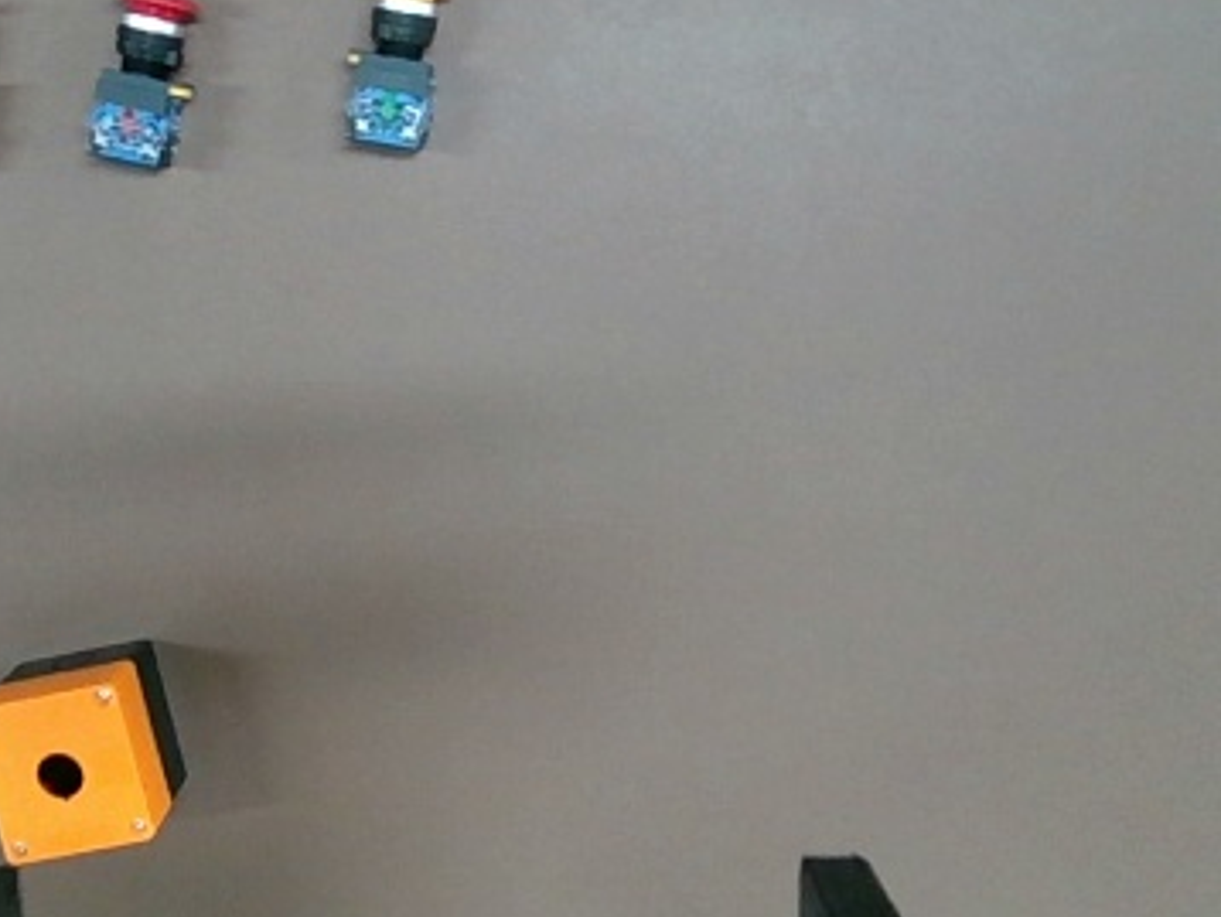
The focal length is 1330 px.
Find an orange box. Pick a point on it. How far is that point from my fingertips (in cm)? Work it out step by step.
Where the fingertips would meet: at (412, 884), depth ≈ 16.4 cm
Orange box: at (76, 755), depth ≈ 59.8 cm
Forward = object depth − fingertip depth = 59.8 − 16.4 = 43.4 cm
Right of the fingertips ≈ -18.1 cm
Down from the fingertips ≈ 10.0 cm
Total distance = √(forward² + right² + down²) = √(43.4² + (-18.1)² + 10.0²) = 48.1 cm
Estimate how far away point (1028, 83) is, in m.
0.61
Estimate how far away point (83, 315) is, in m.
0.63
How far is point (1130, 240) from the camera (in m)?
0.62
